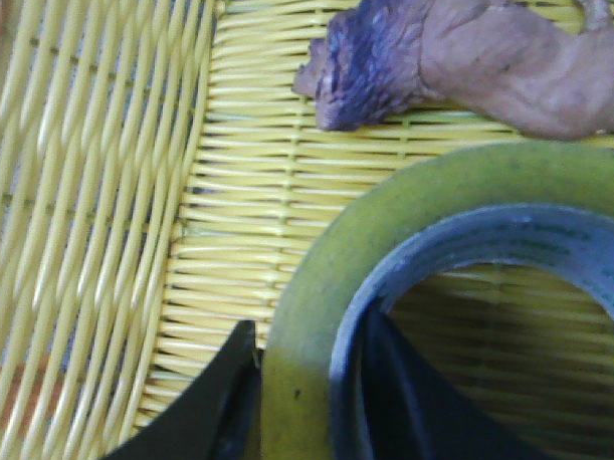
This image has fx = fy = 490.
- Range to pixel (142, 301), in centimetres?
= 16.0
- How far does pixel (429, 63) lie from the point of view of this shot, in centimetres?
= 14.1
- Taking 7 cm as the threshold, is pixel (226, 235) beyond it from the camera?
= yes
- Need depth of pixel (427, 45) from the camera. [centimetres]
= 14.0
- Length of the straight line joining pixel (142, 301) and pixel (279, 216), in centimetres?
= 5.2
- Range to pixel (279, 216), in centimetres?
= 16.6
